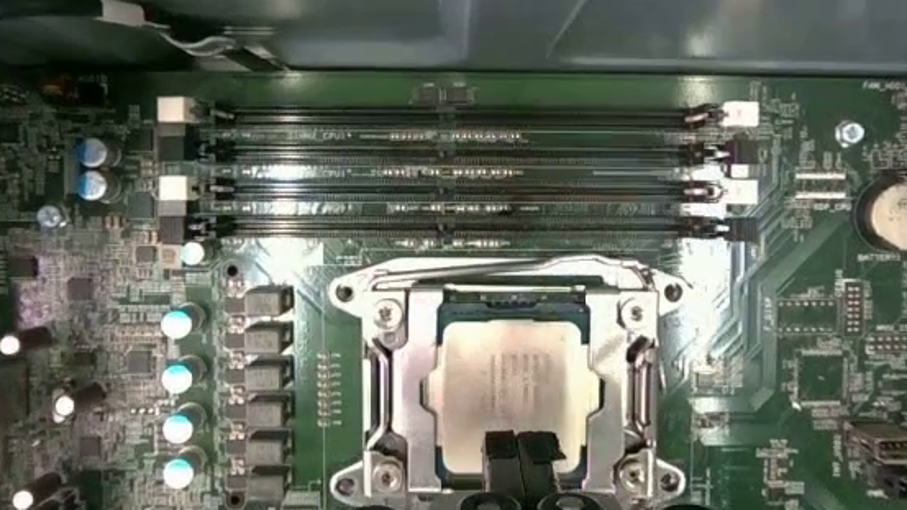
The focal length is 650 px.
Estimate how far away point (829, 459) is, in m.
0.192
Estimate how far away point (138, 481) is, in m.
0.185
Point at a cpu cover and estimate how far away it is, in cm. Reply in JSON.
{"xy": [399, 376], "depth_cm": 18.1}
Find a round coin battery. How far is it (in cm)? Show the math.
Pixel: (894, 209)
Edges: (897, 171), (897, 251)
Size in the image = 251 - 171 = 80 px
Actual size: about 2.3 cm
Depth = focal length * actual size / size in the image = 650 * 2.3 / 80 = 18.7 cm
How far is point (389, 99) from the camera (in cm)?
18.3
